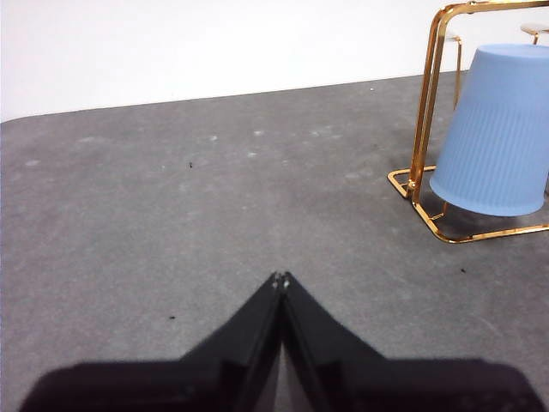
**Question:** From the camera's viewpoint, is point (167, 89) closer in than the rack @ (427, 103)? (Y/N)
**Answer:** N.

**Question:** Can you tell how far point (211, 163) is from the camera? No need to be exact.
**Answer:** 47 centimeters.

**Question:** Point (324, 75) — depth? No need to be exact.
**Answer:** 72 centimeters.

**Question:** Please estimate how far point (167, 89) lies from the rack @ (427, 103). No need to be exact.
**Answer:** 49 centimeters.

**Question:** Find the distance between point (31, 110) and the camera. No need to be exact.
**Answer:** 66 centimeters.

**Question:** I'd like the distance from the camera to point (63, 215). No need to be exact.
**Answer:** 39 centimeters.

